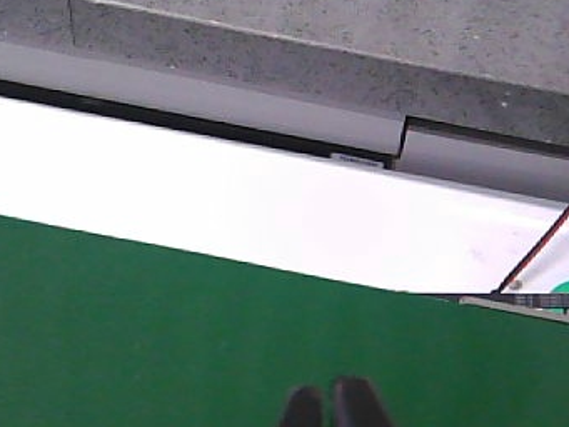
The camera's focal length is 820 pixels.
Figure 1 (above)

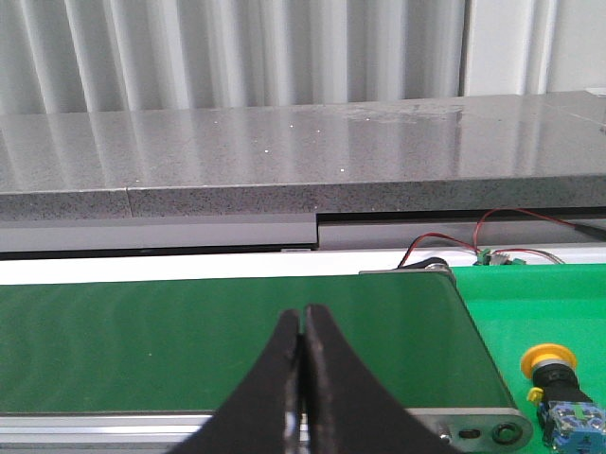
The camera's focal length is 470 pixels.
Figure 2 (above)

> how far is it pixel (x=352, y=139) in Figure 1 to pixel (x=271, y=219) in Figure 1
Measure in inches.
3.7 inches.
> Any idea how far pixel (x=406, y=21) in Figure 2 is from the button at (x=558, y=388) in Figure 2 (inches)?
33.9 inches.
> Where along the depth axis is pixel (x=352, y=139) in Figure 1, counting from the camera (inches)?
22.8 inches.
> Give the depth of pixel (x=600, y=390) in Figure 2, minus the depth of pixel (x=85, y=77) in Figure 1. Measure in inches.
-9.2 inches.
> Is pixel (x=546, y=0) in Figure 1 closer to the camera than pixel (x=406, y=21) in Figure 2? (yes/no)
Yes.
